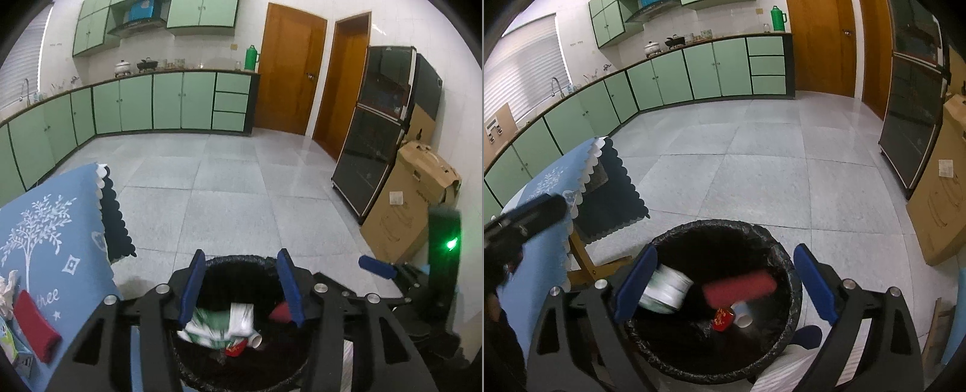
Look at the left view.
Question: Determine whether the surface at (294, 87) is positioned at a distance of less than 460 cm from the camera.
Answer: yes

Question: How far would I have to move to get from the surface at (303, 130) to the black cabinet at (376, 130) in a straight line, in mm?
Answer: about 1851 mm

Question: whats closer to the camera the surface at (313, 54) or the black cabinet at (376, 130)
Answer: the black cabinet at (376, 130)

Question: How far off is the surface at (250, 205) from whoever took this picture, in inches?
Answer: about 42.5 in

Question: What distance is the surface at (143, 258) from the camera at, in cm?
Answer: about 70.3 cm

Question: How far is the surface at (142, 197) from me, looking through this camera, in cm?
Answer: about 101.9 cm

